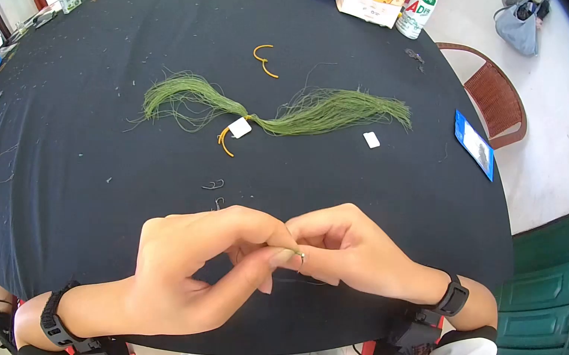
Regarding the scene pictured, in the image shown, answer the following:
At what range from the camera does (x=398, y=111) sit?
0.305 m

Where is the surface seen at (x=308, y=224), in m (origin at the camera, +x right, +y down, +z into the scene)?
(0.017, 0.033, 0.158)

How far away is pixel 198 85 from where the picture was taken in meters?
0.255

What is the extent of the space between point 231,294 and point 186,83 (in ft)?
0.832

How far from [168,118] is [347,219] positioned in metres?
0.216

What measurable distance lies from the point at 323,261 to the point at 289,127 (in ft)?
0.529

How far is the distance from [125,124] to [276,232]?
231mm

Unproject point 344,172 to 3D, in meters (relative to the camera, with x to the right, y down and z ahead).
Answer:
(0.067, -0.006, 0.251)

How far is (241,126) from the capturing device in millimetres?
242

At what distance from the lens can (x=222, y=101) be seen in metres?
0.249

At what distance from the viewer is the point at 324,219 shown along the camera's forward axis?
0.526 ft

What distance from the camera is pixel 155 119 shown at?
23.0 centimetres

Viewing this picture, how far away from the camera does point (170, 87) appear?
0.248 meters

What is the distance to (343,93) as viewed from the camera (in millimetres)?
298

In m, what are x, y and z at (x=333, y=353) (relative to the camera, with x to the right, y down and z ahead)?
(0.107, 0.340, 0.345)

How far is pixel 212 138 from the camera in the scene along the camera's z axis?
0.768 feet
